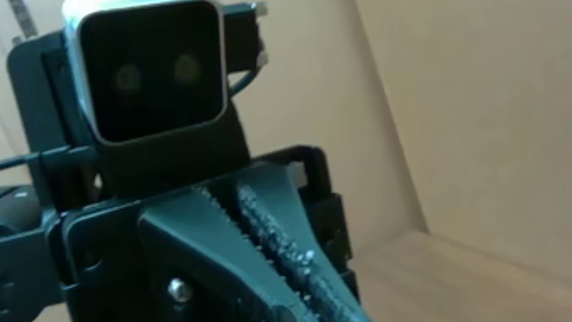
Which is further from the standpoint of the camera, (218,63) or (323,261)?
(218,63)

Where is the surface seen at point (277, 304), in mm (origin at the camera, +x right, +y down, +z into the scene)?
(-2, 34, 130)

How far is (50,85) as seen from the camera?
25.0 centimetres

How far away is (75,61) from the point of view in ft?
0.521

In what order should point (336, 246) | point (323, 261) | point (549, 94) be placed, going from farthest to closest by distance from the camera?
point (549, 94) > point (336, 246) > point (323, 261)

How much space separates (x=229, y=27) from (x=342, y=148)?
90.1 cm

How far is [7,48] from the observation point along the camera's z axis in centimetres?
86.2

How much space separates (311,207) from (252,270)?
0.246 feet

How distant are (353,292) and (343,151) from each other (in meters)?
0.875

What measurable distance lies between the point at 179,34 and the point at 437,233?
93.5cm

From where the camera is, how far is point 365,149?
107.6 cm

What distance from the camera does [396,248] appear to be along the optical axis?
3.479 feet

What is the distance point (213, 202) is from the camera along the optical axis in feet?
0.546

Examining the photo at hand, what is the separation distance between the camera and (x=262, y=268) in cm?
14.0

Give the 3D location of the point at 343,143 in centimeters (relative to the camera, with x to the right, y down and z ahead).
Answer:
(11.3, -3.5, 106.4)

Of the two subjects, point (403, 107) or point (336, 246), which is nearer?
point (336, 246)

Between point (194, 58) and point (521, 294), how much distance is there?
0.714m

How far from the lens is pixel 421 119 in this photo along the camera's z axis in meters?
0.922

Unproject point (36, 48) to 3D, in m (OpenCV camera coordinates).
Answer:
(-0.110, -0.050, 0.246)

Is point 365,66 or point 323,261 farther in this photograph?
point 365,66

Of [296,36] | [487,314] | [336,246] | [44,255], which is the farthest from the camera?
[296,36]

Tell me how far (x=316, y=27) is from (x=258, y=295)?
37.34 inches

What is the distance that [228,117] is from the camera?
18.7cm
